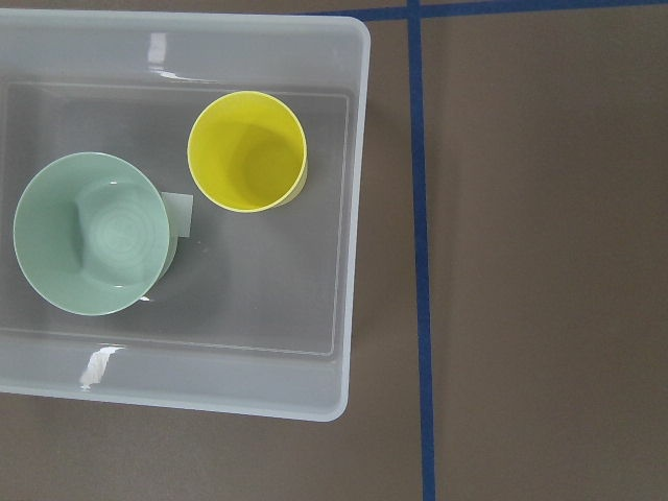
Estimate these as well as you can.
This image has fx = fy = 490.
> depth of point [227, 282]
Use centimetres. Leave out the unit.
39.3
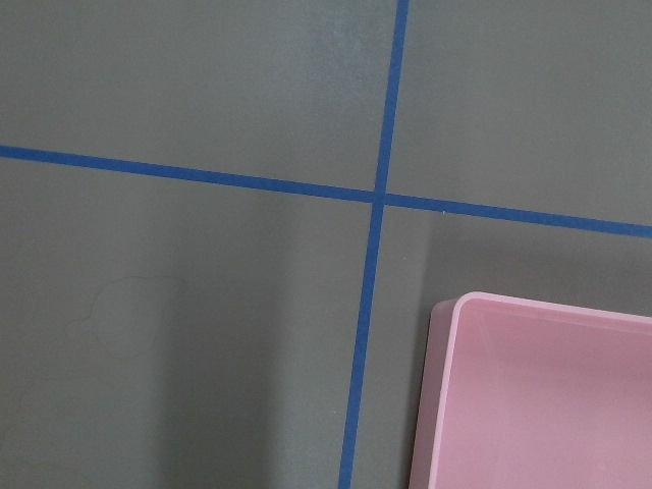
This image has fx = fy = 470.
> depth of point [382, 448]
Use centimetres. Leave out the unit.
39.0
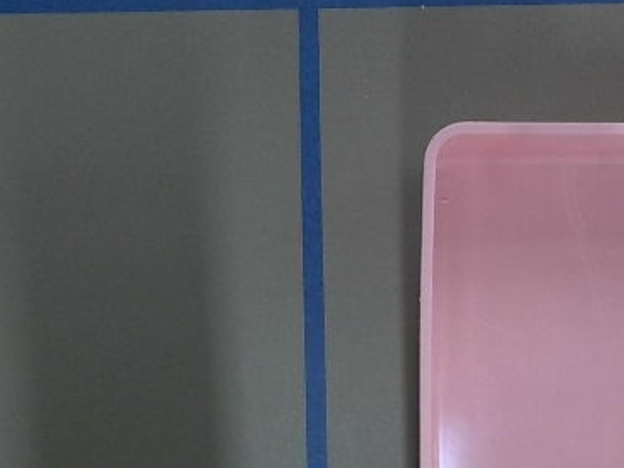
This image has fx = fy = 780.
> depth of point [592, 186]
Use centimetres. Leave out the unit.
37.7
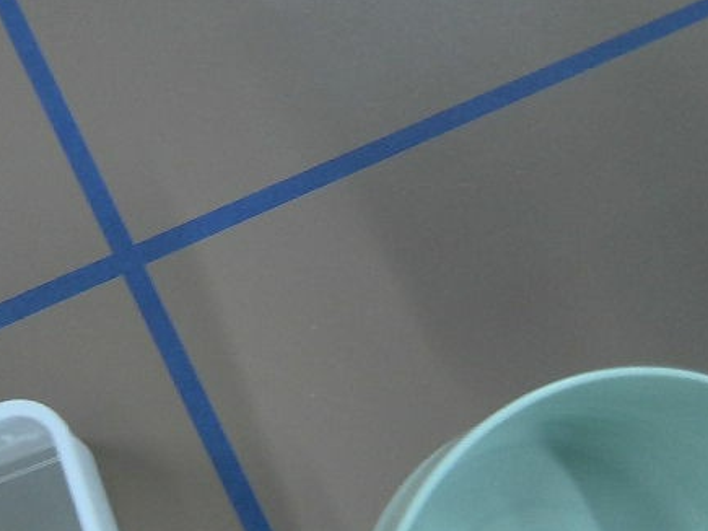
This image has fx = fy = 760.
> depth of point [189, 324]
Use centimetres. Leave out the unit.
31.6
